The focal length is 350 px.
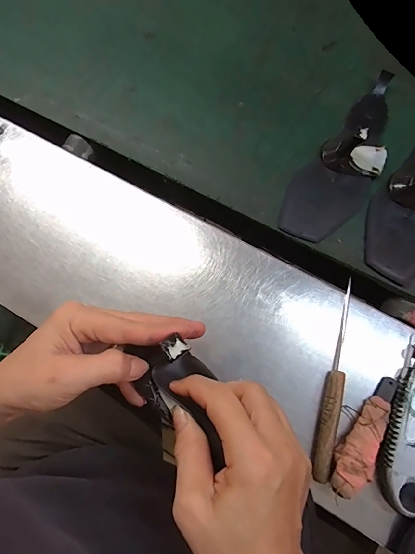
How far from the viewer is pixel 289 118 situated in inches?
18.08

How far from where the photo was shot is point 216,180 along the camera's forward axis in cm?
43.8

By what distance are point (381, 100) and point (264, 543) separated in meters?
0.497

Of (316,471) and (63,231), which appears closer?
(316,471)

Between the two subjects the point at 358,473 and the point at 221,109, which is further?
the point at 221,109

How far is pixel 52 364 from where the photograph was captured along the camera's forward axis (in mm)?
227

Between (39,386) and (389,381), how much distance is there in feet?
1.035

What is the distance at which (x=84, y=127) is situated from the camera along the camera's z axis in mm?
479

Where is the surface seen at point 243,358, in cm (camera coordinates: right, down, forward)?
(3.8, 8.4, 36.0)

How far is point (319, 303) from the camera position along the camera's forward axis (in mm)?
371

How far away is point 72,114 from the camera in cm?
48.5

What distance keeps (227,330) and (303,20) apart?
1.517 ft

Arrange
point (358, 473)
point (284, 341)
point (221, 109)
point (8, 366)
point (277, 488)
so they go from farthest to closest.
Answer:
point (221, 109)
point (284, 341)
point (358, 473)
point (8, 366)
point (277, 488)

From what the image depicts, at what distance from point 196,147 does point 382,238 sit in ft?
0.845

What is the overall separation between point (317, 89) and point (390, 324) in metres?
0.321

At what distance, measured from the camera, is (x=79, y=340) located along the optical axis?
0.244 m

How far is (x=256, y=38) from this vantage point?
497mm

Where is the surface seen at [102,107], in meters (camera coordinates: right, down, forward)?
(-0.146, -0.236, 0.482)

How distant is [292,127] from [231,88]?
0.101 metres

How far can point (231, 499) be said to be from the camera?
190 millimetres

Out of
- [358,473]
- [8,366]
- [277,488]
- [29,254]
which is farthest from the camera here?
[29,254]

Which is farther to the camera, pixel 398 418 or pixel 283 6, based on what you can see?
pixel 283 6

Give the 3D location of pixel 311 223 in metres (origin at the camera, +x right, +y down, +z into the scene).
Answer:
(0.125, -0.064, 0.416)
